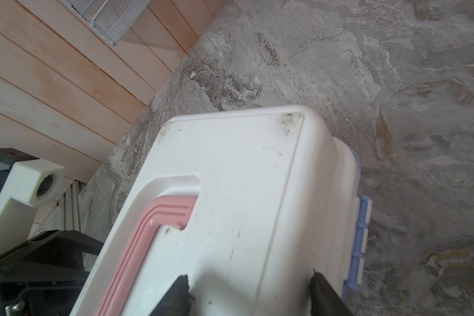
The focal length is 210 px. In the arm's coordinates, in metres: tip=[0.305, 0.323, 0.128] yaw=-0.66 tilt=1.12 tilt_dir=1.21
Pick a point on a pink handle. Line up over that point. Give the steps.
Pink handle: pixel (169, 209)
Spot straight below the gripper: (242, 287)
Error right in the picture ≈ -0.049 m
Error up in the picture ≈ 0.042 m
Picture right, in the arm's axes = (cos(yaw), sin(yaw)) = (cos(-0.66), sin(-0.66)) = (0.790, -0.613)
Picture up, in the arm's axes = (-sin(yaw), cos(yaw)) = (0.613, 0.790)
Move = error right × picture right + error up × picture up = -0.049 × (0.790, -0.613) + 0.042 × (0.613, 0.790) = (-0.013, 0.063) m
Target = tip + move = (0.305, 0.323) + (-0.013, 0.063) = (0.292, 0.386) m
Distance to move = √((-0.013)² + 0.063²) = 0.064 m
Lined up before moving (within 0.02 m)? 0.064 ≥ 0.02, so no
